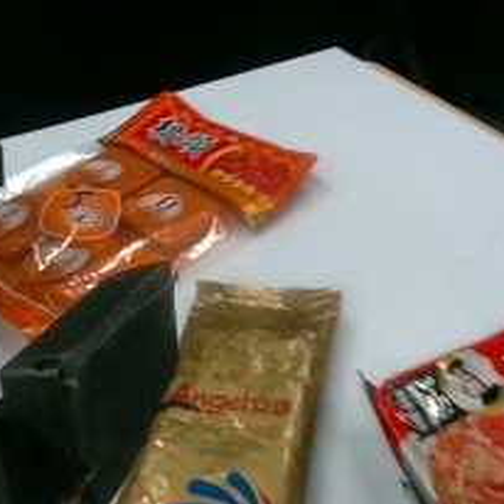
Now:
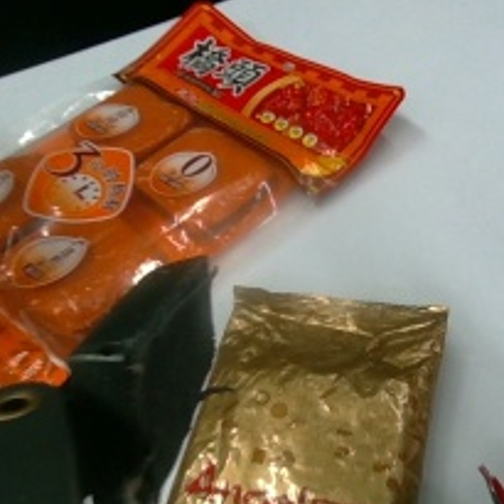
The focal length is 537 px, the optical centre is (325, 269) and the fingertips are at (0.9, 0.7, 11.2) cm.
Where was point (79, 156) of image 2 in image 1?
[79, 194]
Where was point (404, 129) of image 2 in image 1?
[318, 183]
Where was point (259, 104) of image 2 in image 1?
[211, 164]
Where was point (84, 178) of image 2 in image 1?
[83, 209]
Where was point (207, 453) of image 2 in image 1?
[182, 376]
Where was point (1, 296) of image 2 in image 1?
[24, 287]
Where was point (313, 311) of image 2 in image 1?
[252, 296]
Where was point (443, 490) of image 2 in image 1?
[338, 403]
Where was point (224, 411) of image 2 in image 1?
[193, 352]
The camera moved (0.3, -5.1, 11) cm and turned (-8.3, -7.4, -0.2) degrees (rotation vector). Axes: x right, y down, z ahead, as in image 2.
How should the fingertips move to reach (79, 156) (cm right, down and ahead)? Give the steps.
Same point in image 1: (79, 194)
Lens distortion: small
Without the rotation = (79, 194) rotated by (8.3, 7.4, 0.2) degrees = (153, 117)
Parallax in x = 153 - 79 = 74 px
Pixels from centre = 153 - 325 = -172 px
Depth = (focal length · move right - pixels from centre · move ahead) / parallax = (537 · 0.3 - (-172) · 11) / 74 = (161.1 - (-1892)) / 74 = 2053.1 / 74 = 27.7 cm
Right of the camera = (x - centre x) · depth / focal length = (79 - 325) · 27.7 / 537 = -12.7 cm
Down from the camera = (y - centre y) · depth / focal length = (156 - 269) · 27.7 / 537 = -5.8 cm
Offset = (right, down, depth) - fingertips = (-12.7, -5.8, 27.7) - (0.9, 0.7, 11.2) = (-13.6, -6.5, 16.5) cm
Would closing now pinch that exact spot? no
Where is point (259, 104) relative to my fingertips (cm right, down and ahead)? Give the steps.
Same point in image 1: (211, 164)
Lens distortion: small
Without the rotation = (211, 164) rotated by (8.3, 7.4, 0.2) degrees = (279, 83)
Parallax in y = 83 - 104 = -21 px
Pixels from centre = 83 - 269 = -186 px
Depth = (focal length · move down - pixels from centre · move ahead) / parallax = (537 · (-5.1) - (-186) · 11) / (-21) = (-2738.7 - (-2046)) / (-21) = -692.7 / (-21) = 33.0 cm
Right of the camera = (x - centre x) · depth / focal length = (259 - 325) · 33.0 / 537 = -4.1 cm
Down from the camera = (y - centre y) · depth / focal length = (104 - 269) · 33.0 / 537 = -10.1 cm
Offset = (right, down, depth) - fingertips = (-4.1, -10.1, 33.0) - (0.9, 0.7, 11.2) = (-5.0, -10.8, 21.8) cm
Would closing now pinch that exact spot? no
